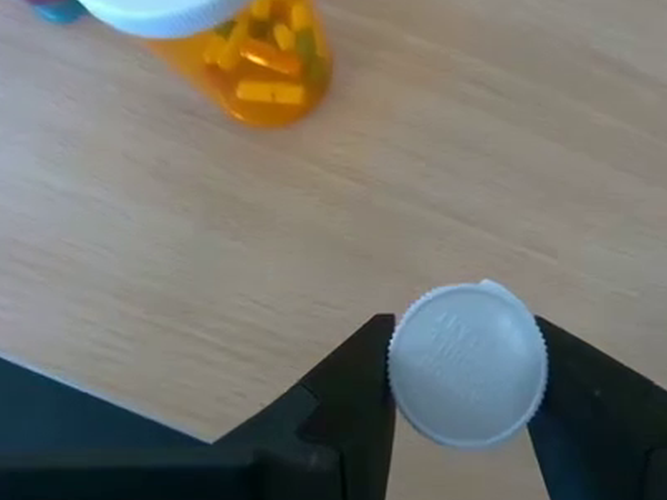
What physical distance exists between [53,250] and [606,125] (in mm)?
169

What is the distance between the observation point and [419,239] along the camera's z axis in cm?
15.3

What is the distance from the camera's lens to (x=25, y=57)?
18.2 cm

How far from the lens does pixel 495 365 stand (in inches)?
3.40

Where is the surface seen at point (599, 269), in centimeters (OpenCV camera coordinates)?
(7.5, 0.5, 14.2)

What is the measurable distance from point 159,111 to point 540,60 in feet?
0.379

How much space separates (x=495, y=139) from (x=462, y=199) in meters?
0.020

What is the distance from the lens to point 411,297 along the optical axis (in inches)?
5.98

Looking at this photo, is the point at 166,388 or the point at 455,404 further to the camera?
the point at 166,388

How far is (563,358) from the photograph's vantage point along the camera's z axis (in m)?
0.080

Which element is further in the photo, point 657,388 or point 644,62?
point 644,62

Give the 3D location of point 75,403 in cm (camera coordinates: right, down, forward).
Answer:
(-7.8, 4.7, 17.5)

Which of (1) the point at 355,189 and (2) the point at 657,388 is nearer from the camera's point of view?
(2) the point at 657,388

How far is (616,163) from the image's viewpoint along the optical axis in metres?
0.143

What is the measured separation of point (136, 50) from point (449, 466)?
0.155 meters

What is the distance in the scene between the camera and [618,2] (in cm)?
14.7

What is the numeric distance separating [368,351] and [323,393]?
16mm

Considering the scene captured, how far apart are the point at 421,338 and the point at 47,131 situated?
0.145 meters

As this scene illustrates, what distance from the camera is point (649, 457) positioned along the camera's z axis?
0.176ft

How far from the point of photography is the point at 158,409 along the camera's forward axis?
16.5cm

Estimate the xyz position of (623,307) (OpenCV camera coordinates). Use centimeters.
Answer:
(8.1, 1.6, 14.0)
